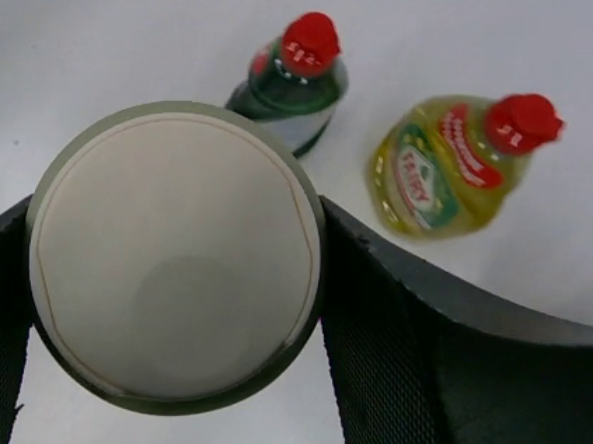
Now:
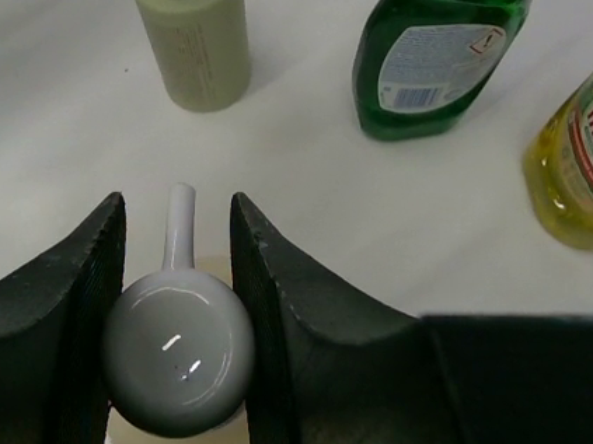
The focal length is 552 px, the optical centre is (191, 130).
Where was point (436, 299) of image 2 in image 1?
hidden
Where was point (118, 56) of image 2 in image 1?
[5, 133]
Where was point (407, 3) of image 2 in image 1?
[250, 113]
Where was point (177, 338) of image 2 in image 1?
moved
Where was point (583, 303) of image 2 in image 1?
hidden
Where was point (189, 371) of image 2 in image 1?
moved
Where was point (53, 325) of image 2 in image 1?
on the gripper
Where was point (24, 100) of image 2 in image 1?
out of view
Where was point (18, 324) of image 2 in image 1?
on the gripper
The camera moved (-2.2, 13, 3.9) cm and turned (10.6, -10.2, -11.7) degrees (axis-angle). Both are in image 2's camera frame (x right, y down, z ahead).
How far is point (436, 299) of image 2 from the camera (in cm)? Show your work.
In image 1: hidden, so can't triangulate
Depth ≈ 33.4 cm
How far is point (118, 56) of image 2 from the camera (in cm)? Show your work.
In image 1: (5, 133)
Lens distortion: small
Without the rotation = (5, 133) rotated by (-10.6, 10.2, 11.7) degrees = (100, 206)
Parallax in y = 206 − 56 = 150 px
Pixels from centre = 206 − 130 = 76 px
Depth = (focal length × move down − pixels from centre × move ahead) / parallax = (552 × 13 − 76 × 3.9) / 150 = (7176 − 296.4) / 150 = 6879.6 / 150 = 45.9 cm
